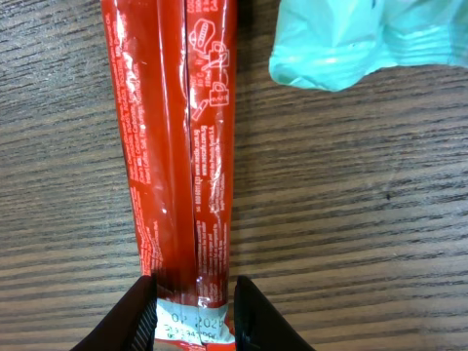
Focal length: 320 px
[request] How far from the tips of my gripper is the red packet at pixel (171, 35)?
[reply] approx 2.8 in
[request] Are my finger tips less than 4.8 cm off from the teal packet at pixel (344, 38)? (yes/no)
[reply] no
